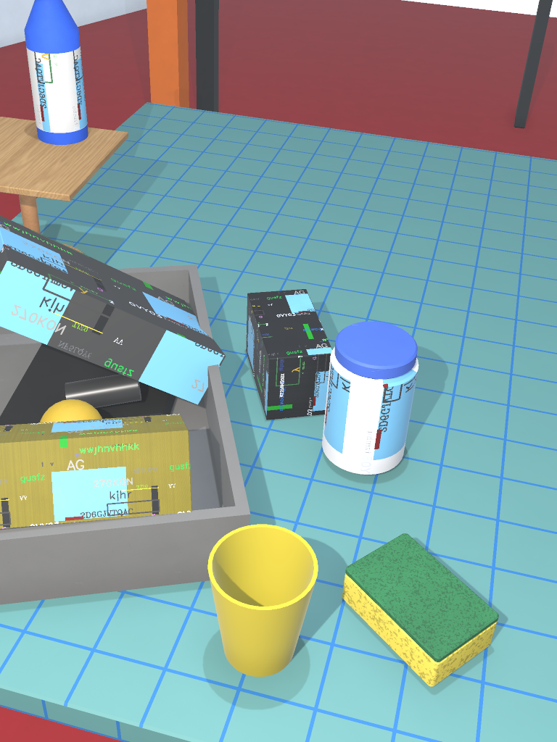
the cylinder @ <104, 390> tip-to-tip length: 2.8 inches
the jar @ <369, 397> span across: 3.1 inches
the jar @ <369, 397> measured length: 5.8 inches
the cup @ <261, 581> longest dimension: 4.4 inches
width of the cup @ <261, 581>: 2.8 inches
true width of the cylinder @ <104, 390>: 1.1 inches
